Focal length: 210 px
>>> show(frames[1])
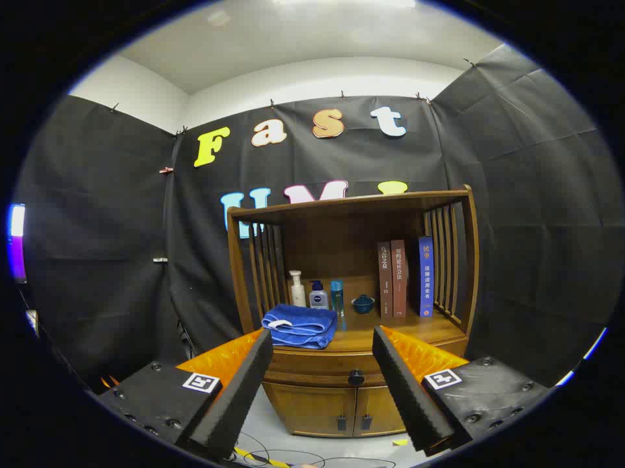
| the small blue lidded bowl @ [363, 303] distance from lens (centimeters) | 63.2 |
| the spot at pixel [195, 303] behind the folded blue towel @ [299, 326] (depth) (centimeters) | 72.6 |
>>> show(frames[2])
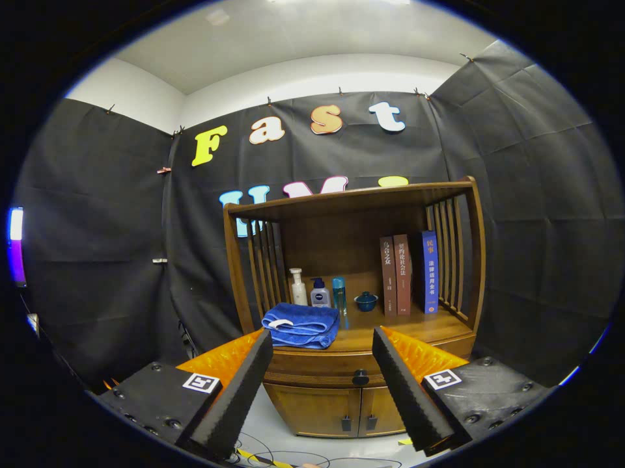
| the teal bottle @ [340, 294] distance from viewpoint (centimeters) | 62.4 |
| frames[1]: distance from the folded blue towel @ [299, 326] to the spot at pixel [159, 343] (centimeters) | 117.8 |
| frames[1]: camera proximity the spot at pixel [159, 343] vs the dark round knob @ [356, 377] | dark round knob @ [356, 377] |
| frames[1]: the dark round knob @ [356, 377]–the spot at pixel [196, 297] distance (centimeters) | 118.6 |
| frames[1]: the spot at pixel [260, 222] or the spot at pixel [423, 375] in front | spot at pixel [423, 375] |
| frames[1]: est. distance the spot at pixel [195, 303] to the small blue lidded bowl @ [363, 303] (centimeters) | 112.9 |
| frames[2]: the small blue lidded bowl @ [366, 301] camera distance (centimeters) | 61.6 |
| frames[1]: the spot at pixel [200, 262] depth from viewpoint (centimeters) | 119.9 |
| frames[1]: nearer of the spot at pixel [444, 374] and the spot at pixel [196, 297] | spot at pixel [444, 374] |
